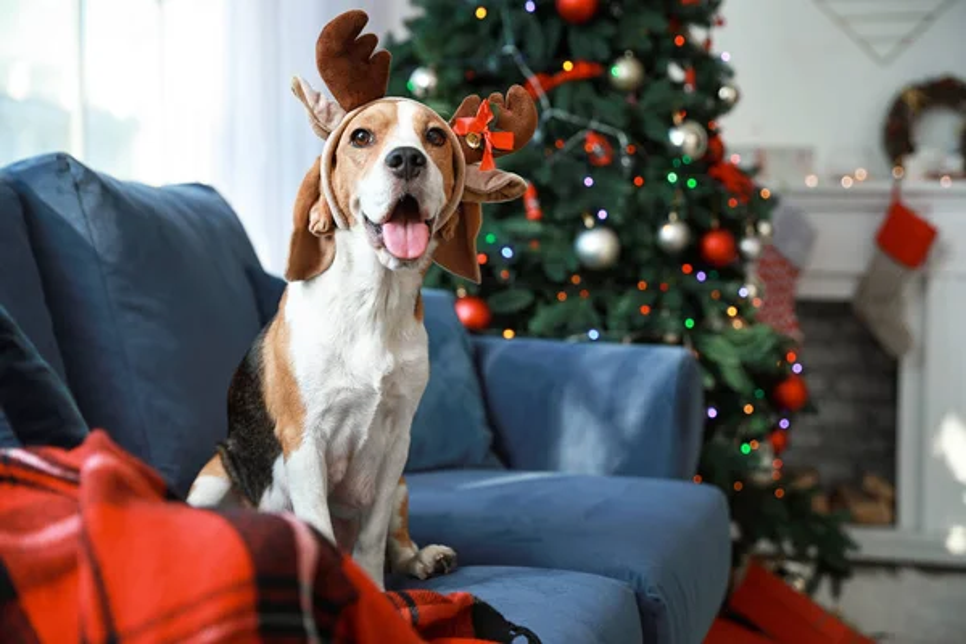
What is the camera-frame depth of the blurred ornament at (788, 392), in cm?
306.4
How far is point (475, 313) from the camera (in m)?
2.94
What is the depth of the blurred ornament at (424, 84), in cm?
294.5
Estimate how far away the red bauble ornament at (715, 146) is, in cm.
313.3
